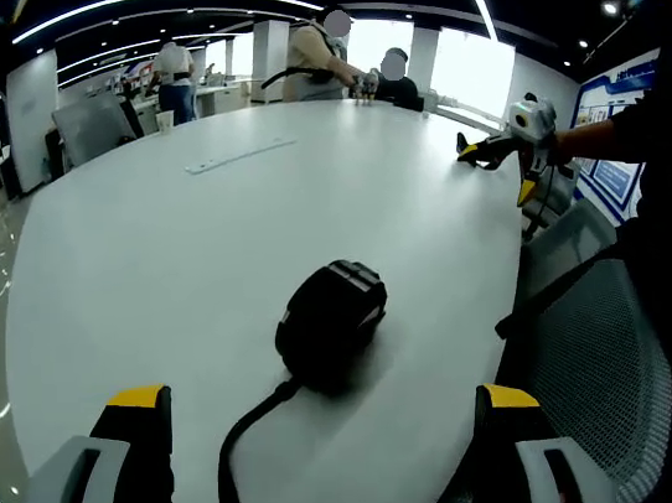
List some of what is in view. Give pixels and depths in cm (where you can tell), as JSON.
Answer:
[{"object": "case", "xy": [331, 321], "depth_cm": 14.9}, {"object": "mesh chair", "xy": [587, 362]}]

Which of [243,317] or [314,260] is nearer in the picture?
[243,317]

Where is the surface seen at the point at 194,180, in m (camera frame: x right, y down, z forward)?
(-0.276, -0.144, 0.448)

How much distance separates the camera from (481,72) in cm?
326.0

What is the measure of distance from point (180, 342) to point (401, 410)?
0.200m

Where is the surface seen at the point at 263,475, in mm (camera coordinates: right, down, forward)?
(-50, 151, 125)

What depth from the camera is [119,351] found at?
0.174m

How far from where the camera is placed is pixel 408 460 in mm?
142

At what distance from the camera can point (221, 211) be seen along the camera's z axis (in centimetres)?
36.7

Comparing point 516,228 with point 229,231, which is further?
point 516,228

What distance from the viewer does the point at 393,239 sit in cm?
35.0

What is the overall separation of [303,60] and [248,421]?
163.9cm

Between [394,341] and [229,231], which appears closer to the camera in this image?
[394,341]

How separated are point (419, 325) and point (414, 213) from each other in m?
0.224

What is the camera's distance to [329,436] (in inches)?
6.11

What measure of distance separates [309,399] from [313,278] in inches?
3.85

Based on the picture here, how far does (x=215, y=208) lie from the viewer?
0.371 metres

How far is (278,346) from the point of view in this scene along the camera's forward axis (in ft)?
0.528
